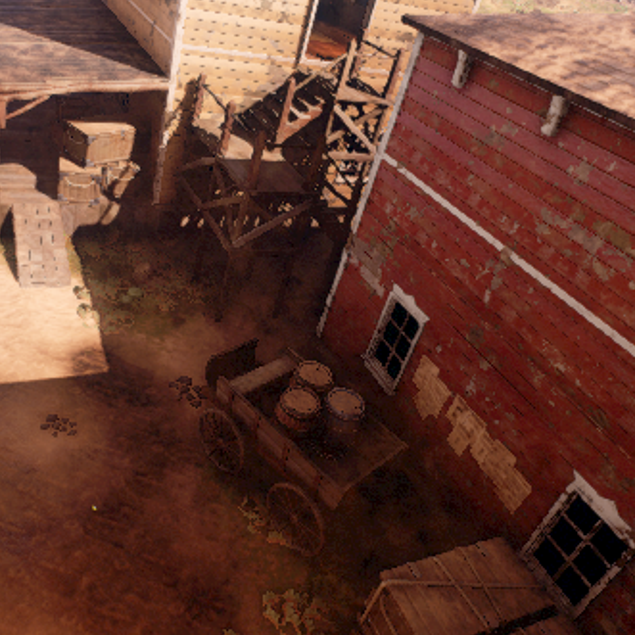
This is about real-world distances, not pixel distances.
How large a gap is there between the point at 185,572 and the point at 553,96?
7939 millimetres

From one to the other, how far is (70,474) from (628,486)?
770cm

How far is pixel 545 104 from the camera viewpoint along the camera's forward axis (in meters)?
7.75

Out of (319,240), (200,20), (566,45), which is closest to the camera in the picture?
(566,45)

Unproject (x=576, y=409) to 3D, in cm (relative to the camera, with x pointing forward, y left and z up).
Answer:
(777, -302, -106)

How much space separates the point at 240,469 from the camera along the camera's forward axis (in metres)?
10.1

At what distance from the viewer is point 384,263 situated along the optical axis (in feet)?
35.0

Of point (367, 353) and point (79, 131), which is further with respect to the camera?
point (79, 131)

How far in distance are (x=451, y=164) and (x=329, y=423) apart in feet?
14.1

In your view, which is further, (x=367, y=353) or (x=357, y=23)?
(x=357, y=23)

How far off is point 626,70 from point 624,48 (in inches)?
25.2

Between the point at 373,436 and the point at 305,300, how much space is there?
19.5 ft

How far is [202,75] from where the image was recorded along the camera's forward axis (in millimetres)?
13634

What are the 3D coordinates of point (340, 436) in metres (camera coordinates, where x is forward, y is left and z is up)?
(9.71, -0.29, -1.81)

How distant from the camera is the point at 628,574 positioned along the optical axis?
7435 mm

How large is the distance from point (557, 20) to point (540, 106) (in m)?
1.85

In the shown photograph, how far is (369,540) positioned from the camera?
10318 mm

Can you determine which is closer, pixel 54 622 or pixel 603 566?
pixel 54 622

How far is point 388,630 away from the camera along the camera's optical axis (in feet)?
25.5

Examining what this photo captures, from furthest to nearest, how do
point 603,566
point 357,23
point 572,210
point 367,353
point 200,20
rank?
point 357,23, point 200,20, point 367,353, point 603,566, point 572,210

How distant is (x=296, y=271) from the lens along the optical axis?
1658 centimetres

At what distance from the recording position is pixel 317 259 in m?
17.4

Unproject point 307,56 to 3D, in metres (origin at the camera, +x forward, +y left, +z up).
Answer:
(15.75, 0.32, 6.85)
